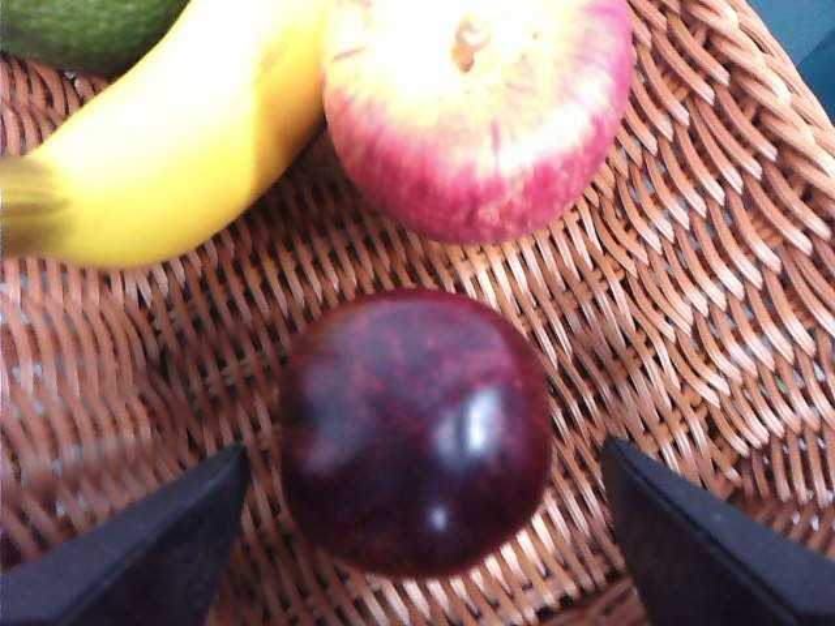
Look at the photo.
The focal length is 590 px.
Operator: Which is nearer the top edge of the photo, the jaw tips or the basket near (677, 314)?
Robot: the basket near (677, 314)
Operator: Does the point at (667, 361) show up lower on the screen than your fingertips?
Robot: no
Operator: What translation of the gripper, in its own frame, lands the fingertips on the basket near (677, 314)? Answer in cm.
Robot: right: 6.7 centimetres, up: 1.4 centimetres, forward: 4.6 centimetres
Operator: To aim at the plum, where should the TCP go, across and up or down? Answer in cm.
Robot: left: 0.3 centimetres, up: 1.8 centimetres
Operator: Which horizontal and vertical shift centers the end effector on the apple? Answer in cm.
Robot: right: 0.8 centimetres, up: 6.7 centimetres
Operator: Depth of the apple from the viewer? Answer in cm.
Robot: around 11.5 centimetres
